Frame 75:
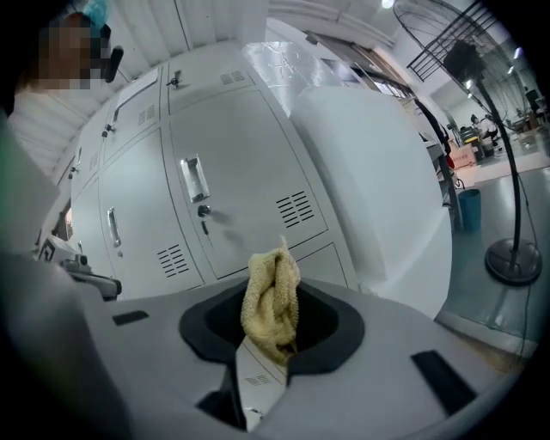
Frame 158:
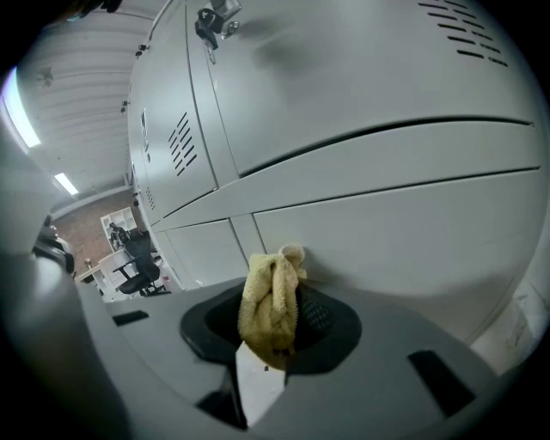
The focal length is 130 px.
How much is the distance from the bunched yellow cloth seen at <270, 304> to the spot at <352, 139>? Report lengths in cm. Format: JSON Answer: {"estimate_cm": 11.2}
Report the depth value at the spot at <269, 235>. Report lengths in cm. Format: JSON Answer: {"estimate_cm": 10.3}
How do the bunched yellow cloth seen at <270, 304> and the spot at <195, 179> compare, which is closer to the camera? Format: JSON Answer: {"estimate": "bunched yellow cloth seen at <270, 304>"}
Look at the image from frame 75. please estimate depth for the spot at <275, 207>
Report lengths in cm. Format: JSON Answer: {"estimate_cm": 26.4}
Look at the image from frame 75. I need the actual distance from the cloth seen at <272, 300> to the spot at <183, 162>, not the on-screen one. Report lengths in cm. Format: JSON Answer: {"estimate_cm": 31.6}
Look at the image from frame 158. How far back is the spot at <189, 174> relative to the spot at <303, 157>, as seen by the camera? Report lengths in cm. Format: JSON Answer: {"estimate_cm": 6.1}
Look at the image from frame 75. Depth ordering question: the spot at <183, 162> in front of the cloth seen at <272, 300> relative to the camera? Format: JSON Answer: {"estimate": false}
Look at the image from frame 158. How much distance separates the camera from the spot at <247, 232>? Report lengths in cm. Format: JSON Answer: {"estimate_cm": 11.4}
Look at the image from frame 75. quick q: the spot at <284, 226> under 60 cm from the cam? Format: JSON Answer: {"estimate": true}
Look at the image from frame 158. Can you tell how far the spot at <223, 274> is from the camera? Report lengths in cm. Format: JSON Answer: {"estimate_cm": 17.6}
